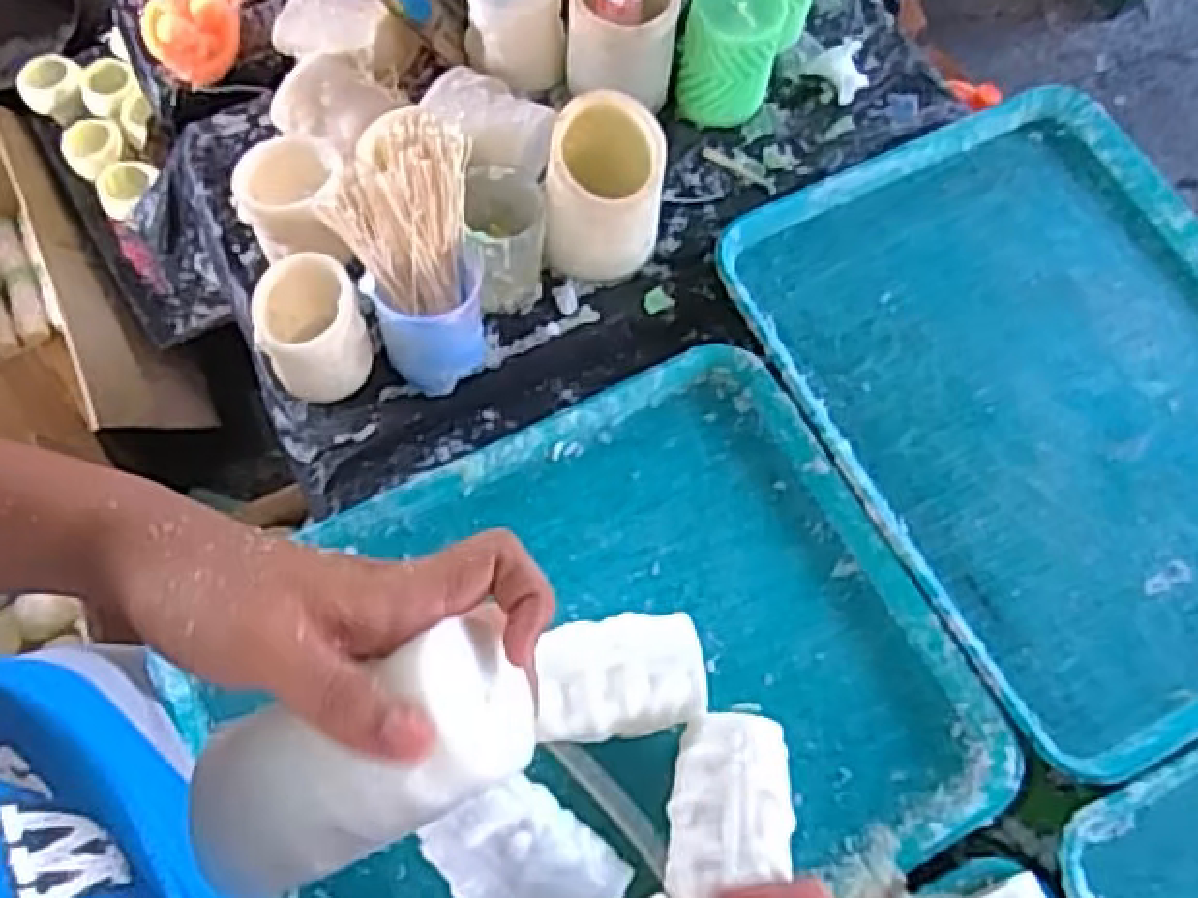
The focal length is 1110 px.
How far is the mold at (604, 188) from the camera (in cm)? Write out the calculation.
Endpoints: (615, 92), (590, 287)
Real size ~ 13.8 cm
Apparent size = sqrt((615 - 590)**2 + (287 - 92)**2) = 197 px
Depth = focal length * real size / apparent size = 1110 * 13.8 / 197 = 77.8 cm
